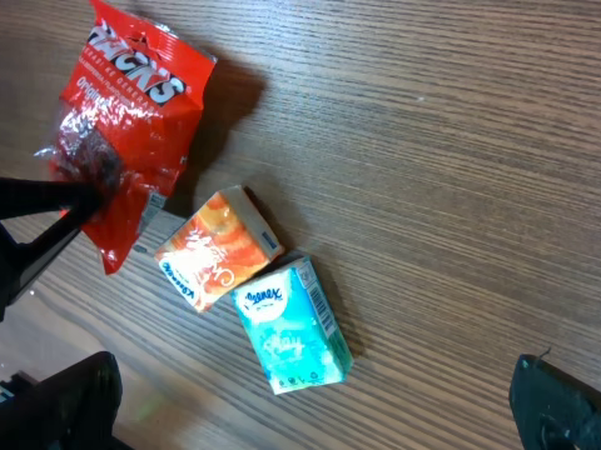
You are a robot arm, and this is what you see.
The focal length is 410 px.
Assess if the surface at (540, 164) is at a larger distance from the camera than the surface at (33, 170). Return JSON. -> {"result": false}
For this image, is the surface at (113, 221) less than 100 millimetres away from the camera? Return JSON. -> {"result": false}
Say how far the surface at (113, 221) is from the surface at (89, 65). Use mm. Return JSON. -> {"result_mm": 96}
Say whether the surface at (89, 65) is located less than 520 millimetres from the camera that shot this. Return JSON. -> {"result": true}
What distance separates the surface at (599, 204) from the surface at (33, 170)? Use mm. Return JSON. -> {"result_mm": 409}
